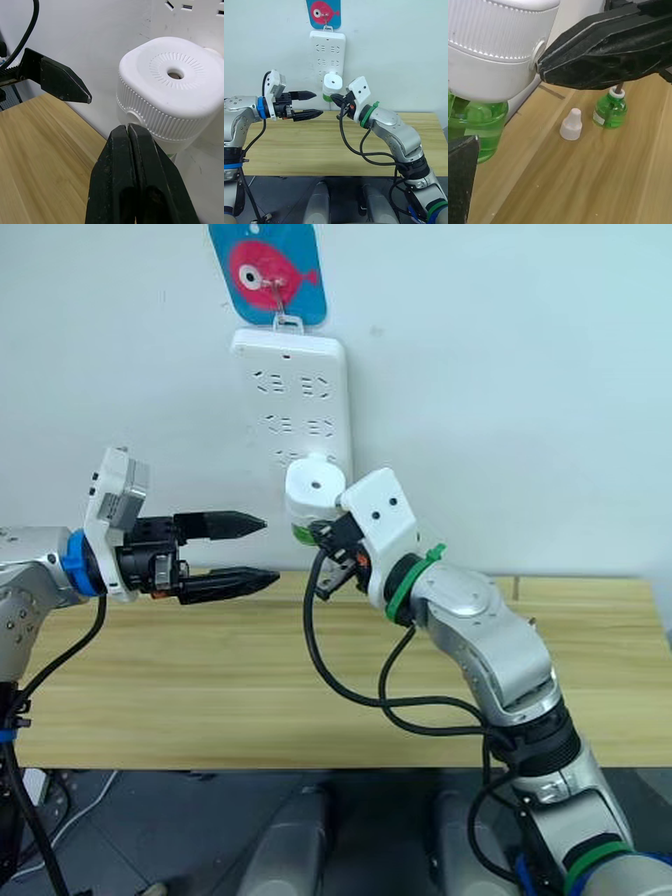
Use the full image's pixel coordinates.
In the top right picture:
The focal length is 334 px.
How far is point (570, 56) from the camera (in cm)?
12.0
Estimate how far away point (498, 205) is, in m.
0.34
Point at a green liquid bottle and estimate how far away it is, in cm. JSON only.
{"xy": [456, 117], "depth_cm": 12.0}
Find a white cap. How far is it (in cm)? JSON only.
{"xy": [571, 124], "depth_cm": 41.4}
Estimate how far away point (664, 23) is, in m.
0.14
